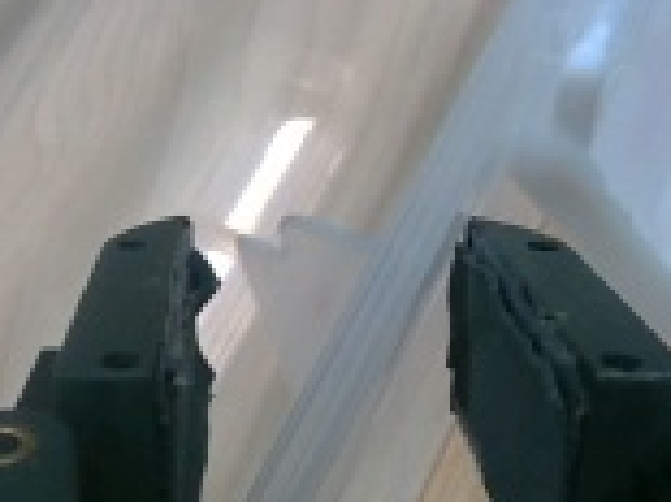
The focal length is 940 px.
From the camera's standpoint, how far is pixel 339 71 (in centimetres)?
24.1

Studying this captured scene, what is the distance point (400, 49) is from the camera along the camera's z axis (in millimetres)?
243

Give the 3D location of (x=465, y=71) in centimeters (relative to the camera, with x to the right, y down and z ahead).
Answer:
(3.1, -4.4, 23.7)

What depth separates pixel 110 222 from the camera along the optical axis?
22.4 centimetres

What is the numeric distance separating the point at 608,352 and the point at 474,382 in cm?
2.4

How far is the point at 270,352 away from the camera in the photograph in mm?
202

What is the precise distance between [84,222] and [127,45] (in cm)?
5.7

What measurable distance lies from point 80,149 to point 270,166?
0.165 ft

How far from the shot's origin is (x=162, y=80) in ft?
0.81

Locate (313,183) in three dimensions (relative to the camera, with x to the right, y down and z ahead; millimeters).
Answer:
(-6, -16, 224)

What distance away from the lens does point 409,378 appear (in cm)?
19.4

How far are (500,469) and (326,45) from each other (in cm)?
17.1

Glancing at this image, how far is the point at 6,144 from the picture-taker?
0.24m

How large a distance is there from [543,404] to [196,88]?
0.18 metres

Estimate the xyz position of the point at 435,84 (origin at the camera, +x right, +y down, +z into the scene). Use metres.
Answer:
(0.024, -0.040, 0.236)

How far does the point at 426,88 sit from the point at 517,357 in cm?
15.5

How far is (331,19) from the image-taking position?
25.1 cm

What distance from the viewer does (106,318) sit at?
8.6 cm
